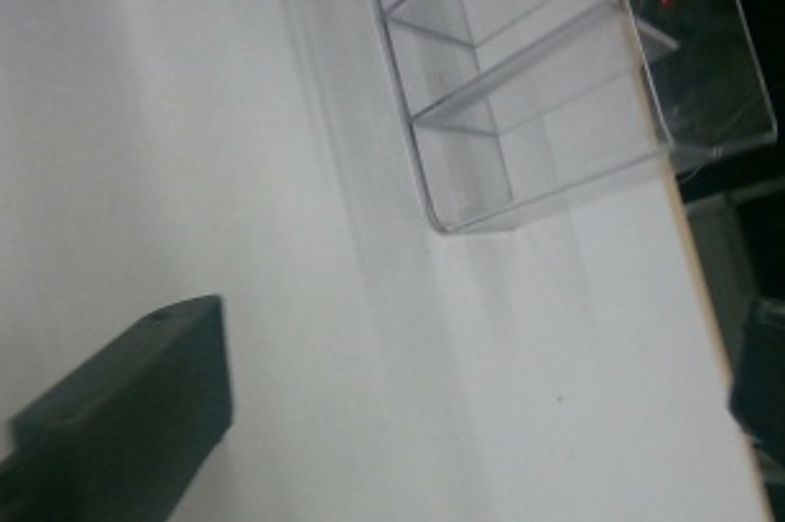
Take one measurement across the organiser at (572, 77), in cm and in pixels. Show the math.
Real span: about 11.9 cm
Edges: (403, 113), (745, 31)
Span in the image = sqrt((745 - 403)^2 + (113 - 31)^2) = 352 px
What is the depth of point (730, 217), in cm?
145.4
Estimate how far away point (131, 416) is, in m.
0.066
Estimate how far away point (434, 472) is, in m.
0.176
